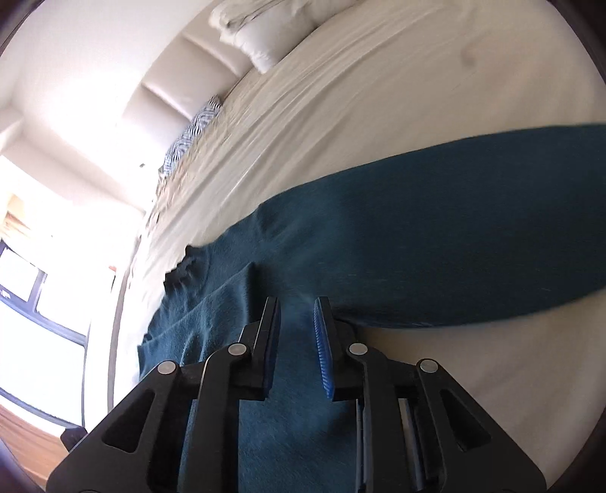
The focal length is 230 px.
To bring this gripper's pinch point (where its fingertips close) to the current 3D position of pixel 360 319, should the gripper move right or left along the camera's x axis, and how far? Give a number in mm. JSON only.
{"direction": "right", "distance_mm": 38}

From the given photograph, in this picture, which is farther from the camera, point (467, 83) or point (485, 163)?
point (467, 83)

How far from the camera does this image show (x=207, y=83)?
1.180 meters

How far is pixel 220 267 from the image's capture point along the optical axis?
0.261 meters

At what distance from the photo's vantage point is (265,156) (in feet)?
1.164

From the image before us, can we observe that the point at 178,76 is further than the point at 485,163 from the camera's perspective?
Yes

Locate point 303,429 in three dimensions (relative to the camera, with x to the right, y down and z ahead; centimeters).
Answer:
(0.5, 12.7, 12.0)

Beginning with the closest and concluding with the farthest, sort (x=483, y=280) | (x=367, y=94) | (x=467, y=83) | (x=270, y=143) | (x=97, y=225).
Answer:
(x=483, y=280) → (x=467, y=83) → (x=367, y=94) → (x=270, y=143) → (x=97, y=225)

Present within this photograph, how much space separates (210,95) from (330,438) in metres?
1.669

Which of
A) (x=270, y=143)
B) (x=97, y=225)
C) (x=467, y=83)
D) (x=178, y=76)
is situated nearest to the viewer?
(x=467, y=83)

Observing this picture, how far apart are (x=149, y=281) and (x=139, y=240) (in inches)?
57.35

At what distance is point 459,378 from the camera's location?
0.087 meters

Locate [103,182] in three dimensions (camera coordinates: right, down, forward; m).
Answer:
(-1.787, -0.540, 1.559)

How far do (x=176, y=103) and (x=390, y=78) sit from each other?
1537mm

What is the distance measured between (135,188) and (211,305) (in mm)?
2090

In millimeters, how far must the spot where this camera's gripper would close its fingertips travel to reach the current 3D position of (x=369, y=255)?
58

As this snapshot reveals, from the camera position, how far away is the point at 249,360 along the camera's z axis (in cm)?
7.3

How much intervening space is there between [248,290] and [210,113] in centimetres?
128.7

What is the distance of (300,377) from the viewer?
147 mm

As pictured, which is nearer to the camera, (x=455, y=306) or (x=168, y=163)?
(x=455, y=306)

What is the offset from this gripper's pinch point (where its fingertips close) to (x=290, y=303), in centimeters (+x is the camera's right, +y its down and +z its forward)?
(-0.6, 1.3, 5.4)

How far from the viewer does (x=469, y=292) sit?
97 millimetres

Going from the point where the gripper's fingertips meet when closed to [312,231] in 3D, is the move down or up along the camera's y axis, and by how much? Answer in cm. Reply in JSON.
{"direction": "up", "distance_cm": 4.5}

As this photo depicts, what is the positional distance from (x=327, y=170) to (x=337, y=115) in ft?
0.314

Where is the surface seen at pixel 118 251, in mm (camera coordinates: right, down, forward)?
(-1640, 97, 1699)

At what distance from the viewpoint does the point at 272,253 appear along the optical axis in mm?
226

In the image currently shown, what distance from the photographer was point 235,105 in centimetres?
85.6
